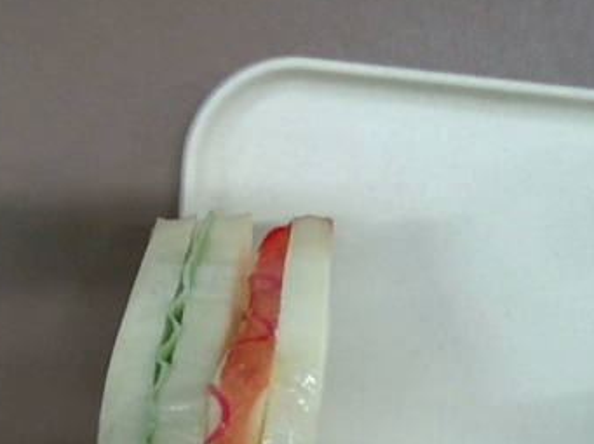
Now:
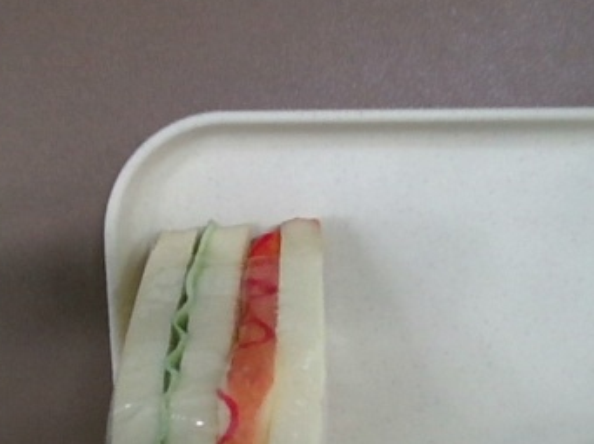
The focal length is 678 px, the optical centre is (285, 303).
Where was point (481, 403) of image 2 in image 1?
[495, 346]
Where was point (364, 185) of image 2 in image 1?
[418, 140]
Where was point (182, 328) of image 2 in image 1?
moved
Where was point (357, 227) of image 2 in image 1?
[407, 176]
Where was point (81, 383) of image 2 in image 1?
hidden
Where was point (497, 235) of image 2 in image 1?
[529, 199]
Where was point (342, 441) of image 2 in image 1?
[369, 366]
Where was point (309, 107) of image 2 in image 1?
[378, 63]
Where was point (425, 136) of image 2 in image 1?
[478, 102]
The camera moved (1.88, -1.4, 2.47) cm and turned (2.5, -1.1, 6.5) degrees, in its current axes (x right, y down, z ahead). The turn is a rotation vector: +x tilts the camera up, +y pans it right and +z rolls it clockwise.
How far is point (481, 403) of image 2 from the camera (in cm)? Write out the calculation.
Same point in image 1: (495, 346)
Lens distortion: small
Corrected for the turn = (495, 346) rotated by (-2.5, 1.1, -6.5) degrees = (515, 351)
Disparity in y = 351 - 403 = -52 px
Pixels from centre = 351 - 303 = 48 px
Depth = (focal length * move down - pixels from centre * move ahead) / disparity = (678 * (-1.4) - 48 * 2.47) / (-52) = (-949.2 - 118.56) / (-52) = -1067.76 / (-52) = 20.5 cm
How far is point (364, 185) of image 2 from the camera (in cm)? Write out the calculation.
Same point in image 1: (418, 140)
Lens distortion: small
Corrected for the turn = (418, 140) rotated by (-2.5, 1.1, -6.5) degrees = (413, 156)
Disparity in x = 413 - 364 = 49 px
Pixels from centre = 413 - 285 = 128 px
Depth = (focal length * move right - pixels from centre * move ahead) / disparity = (678 * 1.88 - 128 * 2.47) / 49 = (1274.64 - 316.16) / 49 = 958.48 / 49 = 19.6 cm
